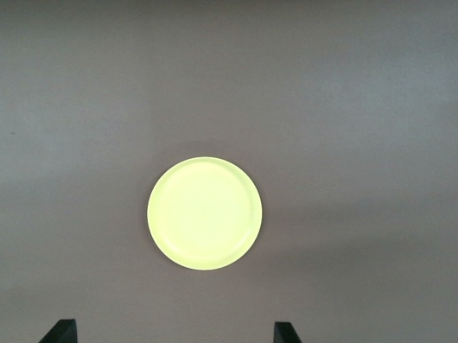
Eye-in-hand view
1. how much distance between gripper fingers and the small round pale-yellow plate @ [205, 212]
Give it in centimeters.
38.8 cm
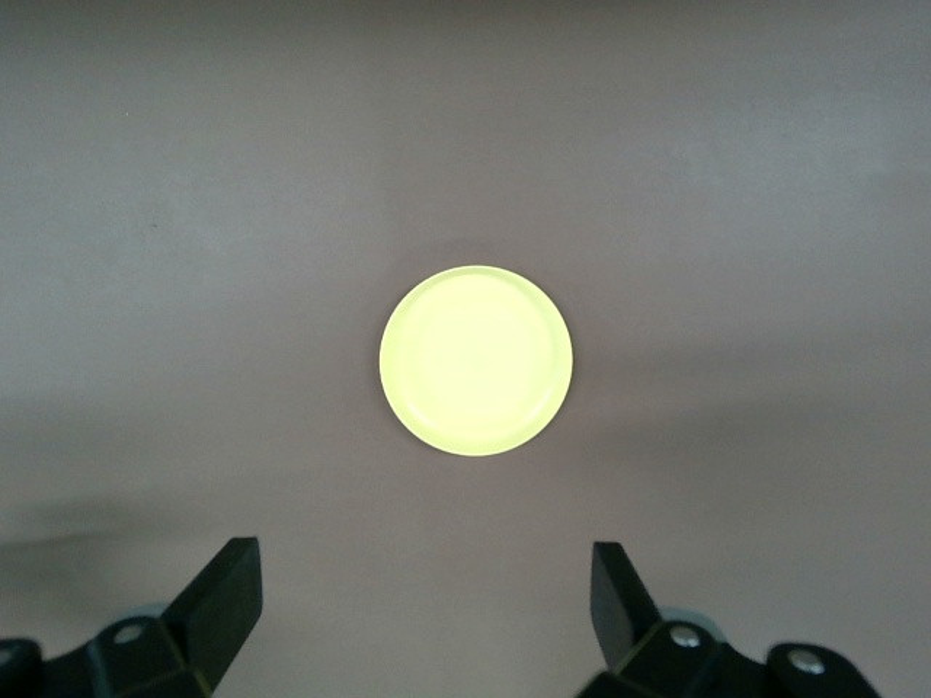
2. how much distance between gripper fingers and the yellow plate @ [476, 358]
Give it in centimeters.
38.9 cm
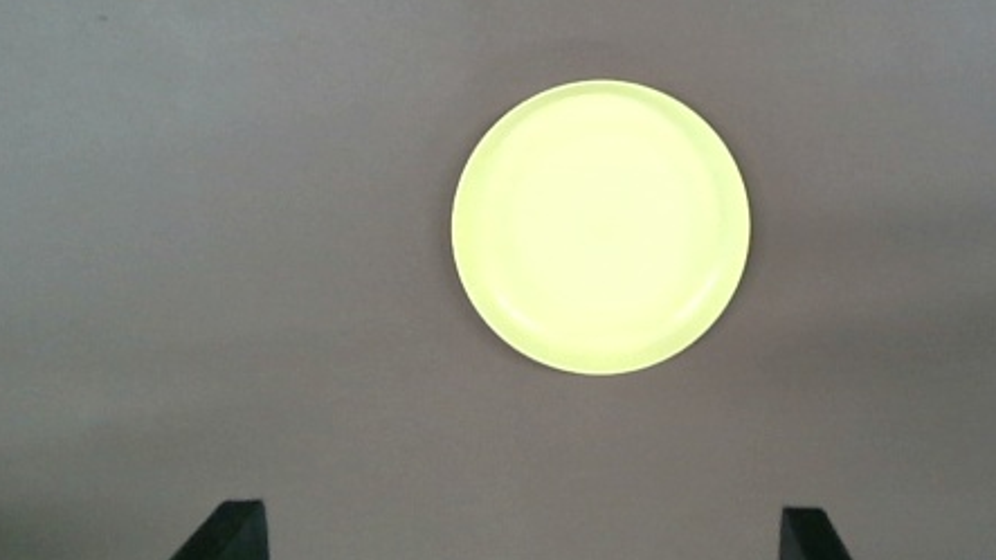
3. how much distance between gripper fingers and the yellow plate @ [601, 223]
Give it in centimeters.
38.9 cm
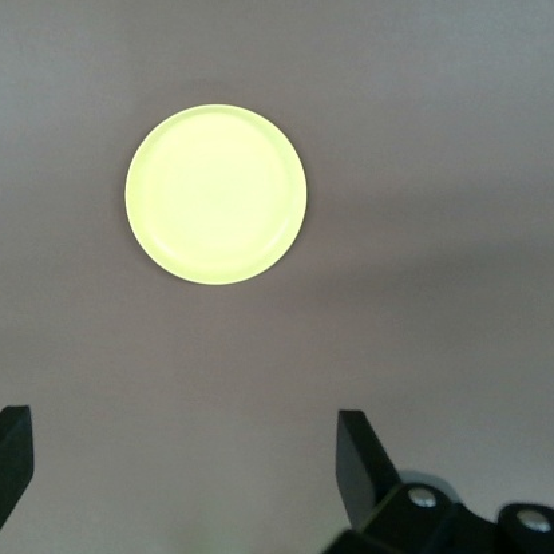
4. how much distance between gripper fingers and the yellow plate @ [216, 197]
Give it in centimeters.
38.6 cm
